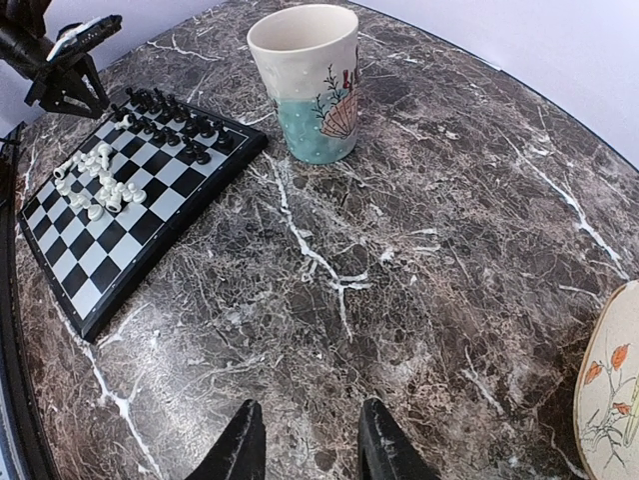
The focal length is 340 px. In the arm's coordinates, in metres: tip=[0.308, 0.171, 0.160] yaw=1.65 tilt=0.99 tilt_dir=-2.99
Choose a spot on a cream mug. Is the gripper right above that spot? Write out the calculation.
Cream mug: pixel (310, 29)
Where the gripper would land: (338, 420)
Offset right in the image ≈ -0.003 m
Offset up in the image ≈ 0.306 m
Image right, in the arm's axes = (cos(yaw), sin(yaw)) = (cos(1.65), sin(1.65)) = (-0.079, 0.997)
Image up, in the arm's axes = (-sin(yaw), cos(yaw)) = (-0.997, -0.079)
Move = offset right * image right + offset up * image up = -0.003 * (-0.079, 0.997) + 0.306 * (-0.997, -0.079) = (-0.305, -0.027) m
New position = tip + move = (0.308, 0.171) + (-0.305, -0.027) = (0.003, 0.144) m
Distance to move = sqrt((-0.305)^2 + (-0.027)^2) = 0.306 m
Lined up (within 0.02 m)? 0.306 >= 0.02, so no
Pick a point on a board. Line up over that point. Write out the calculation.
Board: pixel (94, 262)
Where the gripper would land: (338, 420)
Offset right in the image ≈ -0.244 m
Offset up in the image ≈ 0.136 m
Image right, in the arm's axes = (cos(yaw), sin(yaw)) = (cos(1.65), sin(1.65)) = (-0.079, 0.997)
Image up, in the arm's axes = (-sin(yaw), cos(yaw)) = (-0.997, -0.079)
Move = offset right * image right + offset up * image up = -0.244 * (-0.079, 0.997) + 0.136 * (-0.997, -0.079) = (-0.116, -0.254) m
New position = tip + move = (0.308, 0.171) + (-0.116, -0.254) = (0.192, -0.083) m
Distance to move = sqrt((-0.116)^2 + (-0.254)^2) = 0.279 m
Lined up before moving (within 0.02 m)? 0.279 >= 0.02, so no
